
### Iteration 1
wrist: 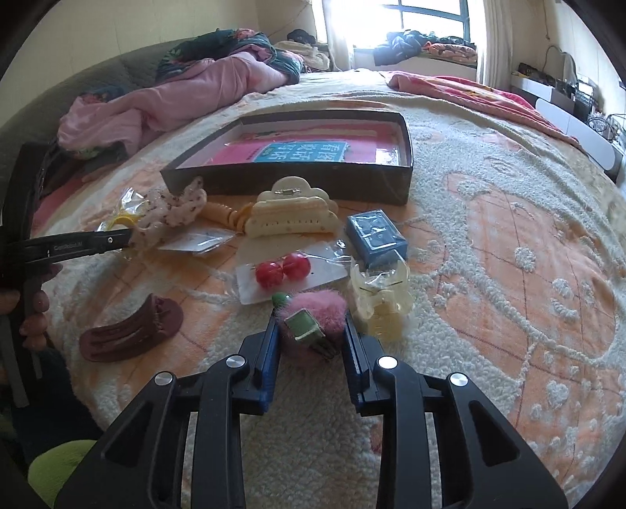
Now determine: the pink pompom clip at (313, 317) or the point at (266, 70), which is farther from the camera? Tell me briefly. Looks like the point at (266, 70).

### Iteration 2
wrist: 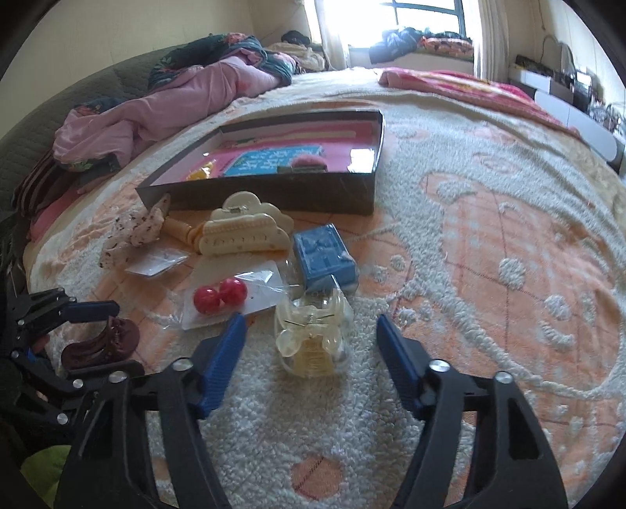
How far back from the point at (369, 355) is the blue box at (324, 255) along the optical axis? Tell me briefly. 1.0 in behind.

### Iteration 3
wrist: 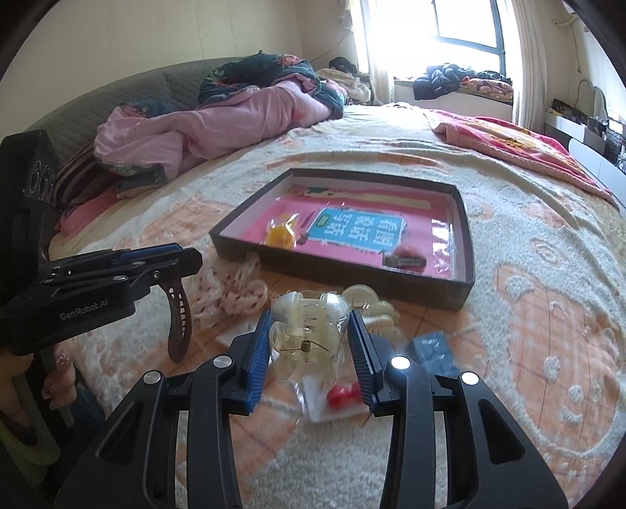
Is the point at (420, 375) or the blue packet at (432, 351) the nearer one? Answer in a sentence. The nearer one is the point at (420, 375).
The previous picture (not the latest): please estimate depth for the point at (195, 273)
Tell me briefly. Looks like 6.8 in.

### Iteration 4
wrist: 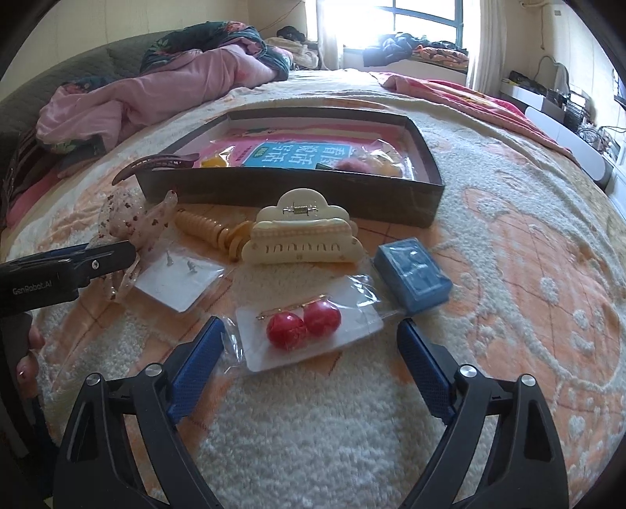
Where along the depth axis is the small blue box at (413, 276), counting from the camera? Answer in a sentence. I'd estimate 4.6 in.
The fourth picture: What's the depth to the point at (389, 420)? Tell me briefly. Around 3.3 in.
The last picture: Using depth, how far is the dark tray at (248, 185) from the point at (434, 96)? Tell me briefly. Somewhere around 25.8 in.
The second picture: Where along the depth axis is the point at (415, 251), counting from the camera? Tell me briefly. 6.2 in from the camera.
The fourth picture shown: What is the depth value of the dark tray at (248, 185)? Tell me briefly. Roughly 7.3 in.
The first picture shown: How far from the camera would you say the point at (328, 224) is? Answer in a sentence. It's 7.3 in away.
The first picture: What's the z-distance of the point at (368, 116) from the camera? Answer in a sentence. I'd say 13.5 in.
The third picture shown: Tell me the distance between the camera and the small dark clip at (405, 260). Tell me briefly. Somewhere near 8.5 in.
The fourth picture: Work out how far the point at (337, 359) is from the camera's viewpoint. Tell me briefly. Roughly 4.2 in from the viewpoint.
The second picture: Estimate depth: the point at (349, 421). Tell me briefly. 3.5 in, roughly.
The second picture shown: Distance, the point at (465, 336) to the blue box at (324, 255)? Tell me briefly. Looks like 3.7 in.
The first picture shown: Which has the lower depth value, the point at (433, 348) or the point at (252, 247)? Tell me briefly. The point at (433, 348), it seems.
